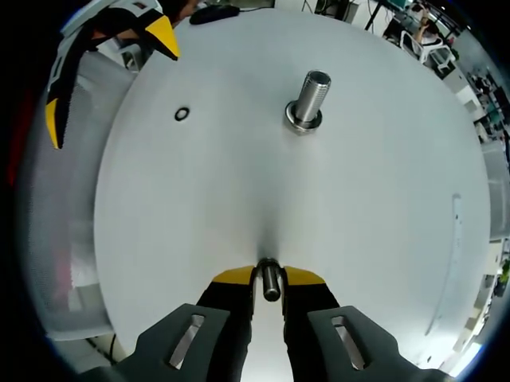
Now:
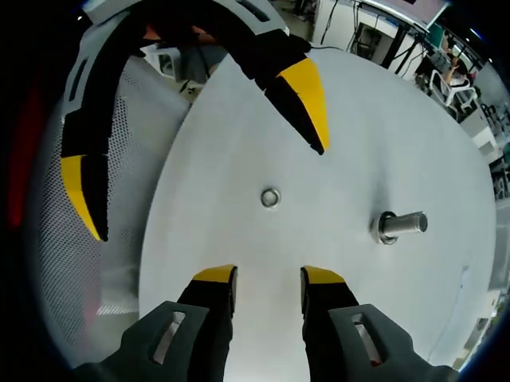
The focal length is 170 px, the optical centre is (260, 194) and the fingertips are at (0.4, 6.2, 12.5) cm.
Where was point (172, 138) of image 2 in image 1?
[119, 105]
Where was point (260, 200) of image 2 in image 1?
[174, 117]
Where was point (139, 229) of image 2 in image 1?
[93, 186]
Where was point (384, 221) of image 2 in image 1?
[295, 107]
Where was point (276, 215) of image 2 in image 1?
[187, 125]
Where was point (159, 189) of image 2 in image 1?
[107, 147]
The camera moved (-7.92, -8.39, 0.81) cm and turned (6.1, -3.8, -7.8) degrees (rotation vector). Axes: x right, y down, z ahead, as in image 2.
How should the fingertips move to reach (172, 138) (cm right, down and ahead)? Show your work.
Match in image 1: (119, 105)
Lens distortion: too large to triangulate
Depth by eye ≈ 19.9 cm
Right of the camera ≈ -12.0 cm
Down from the camera ≈ -7.6 cm
Offset = (right, down, depth) − fingertips = (-12.0, -7.6, 19.9) − (0.4, 6.2, 12.5) = (-12.4, -13.8, 7.4) cm
Between the fingers? no
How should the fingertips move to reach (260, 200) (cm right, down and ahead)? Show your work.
Match in image 1: (174, 117)
Lens distortion: too large to triangulate
Depth by eye ≈ 16.8 cm
Right of the camera = (x − centre x) × depth ÷ focal length = (260 − 260) × 16.8 ÷ 170 = 0.0 cm
Down from the camera = (y − centre y) × depth ÷ focal length = (200 − 194) × 16.8 ÷ 170 = 0.6 cm
Offset = (right, down, depth) − fingertips = (0.0, 0.6, 16.8) − (0.4, 6.2, 12.5) = (-0.4, -5.6, 4.3) cm
Between the fingers? no
